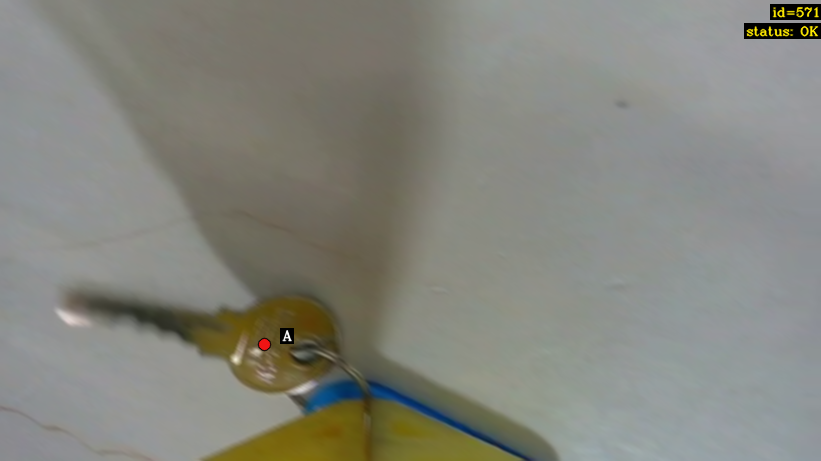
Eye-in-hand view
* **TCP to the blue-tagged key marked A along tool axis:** 0.7 centimetres
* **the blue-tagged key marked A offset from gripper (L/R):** 1.7 centimetres left
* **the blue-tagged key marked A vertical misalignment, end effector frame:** 1.2 centimetres up
